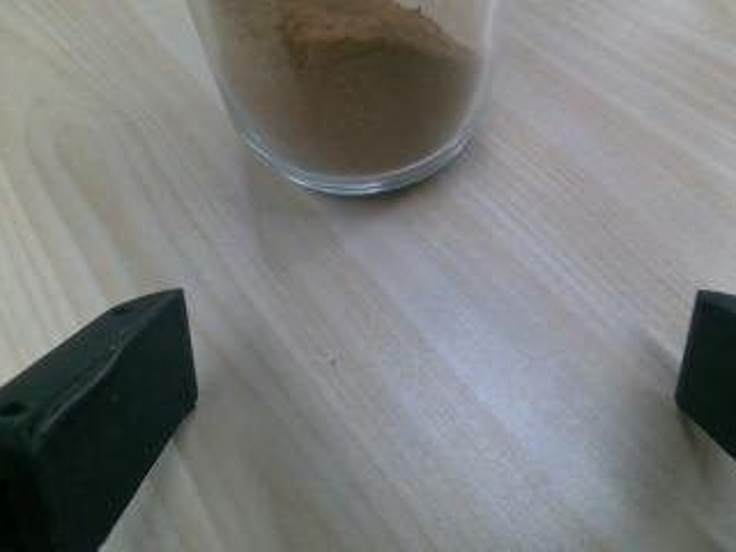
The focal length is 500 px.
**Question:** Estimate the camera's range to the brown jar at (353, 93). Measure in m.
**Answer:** Around 0.120 m.

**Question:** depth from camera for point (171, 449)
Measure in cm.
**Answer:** Point (171, 449) sits about 12.3 cm away.

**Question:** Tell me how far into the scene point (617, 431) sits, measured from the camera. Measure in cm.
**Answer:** I'd say 12.4 cm.

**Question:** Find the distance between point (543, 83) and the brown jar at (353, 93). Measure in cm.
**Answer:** Looks like 9.9 cm.

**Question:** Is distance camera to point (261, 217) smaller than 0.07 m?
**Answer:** No

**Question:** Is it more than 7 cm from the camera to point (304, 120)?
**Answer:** Yes

